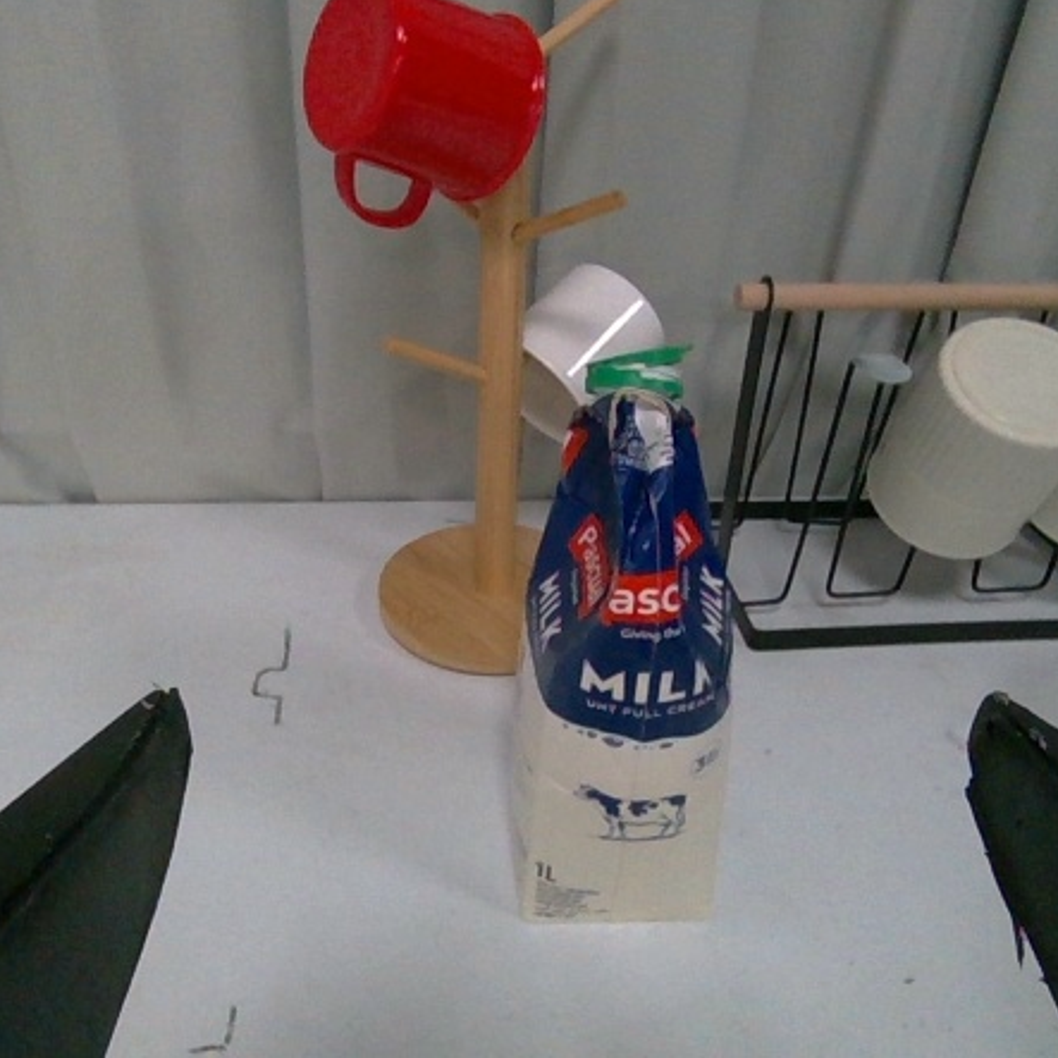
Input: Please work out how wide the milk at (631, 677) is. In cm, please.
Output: ~6.7 centimetres
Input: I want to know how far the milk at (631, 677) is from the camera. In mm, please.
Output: ~280 millimetres
